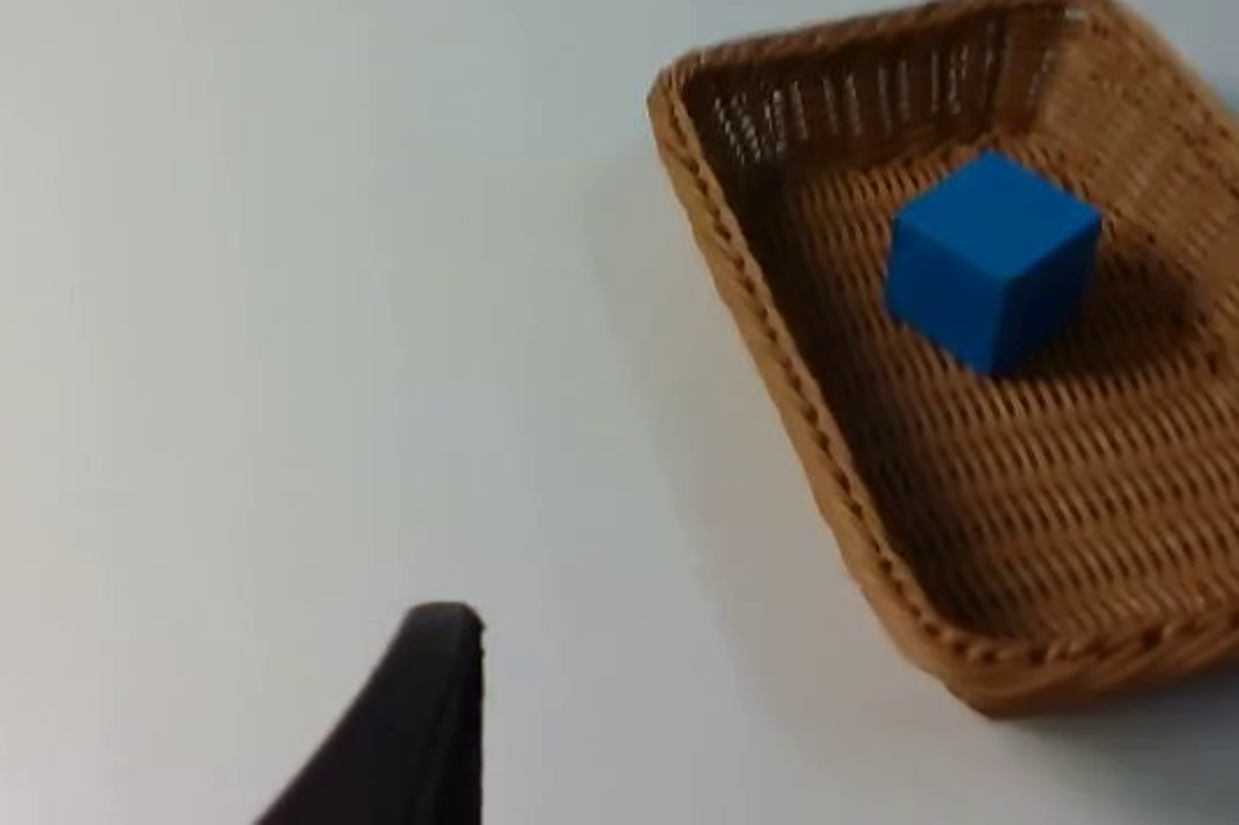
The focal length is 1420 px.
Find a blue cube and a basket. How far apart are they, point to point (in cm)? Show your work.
Blue cube: at (993, 249), depth: about 48.6 cm
Basket: at (1061, 533), depth: about 46.7 cm
Gap across the image: about 9.4 cm
Depth gap = 48.6 - 46.7 = 1.9 cm
Distance = sqrt(gap across the image^2 + depth gap^2) = sqrt(9.4^2 + 1.9^2) = 9.6 cm
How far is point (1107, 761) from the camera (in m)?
0.421
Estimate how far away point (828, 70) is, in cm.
58.3
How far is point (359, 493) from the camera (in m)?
0.512
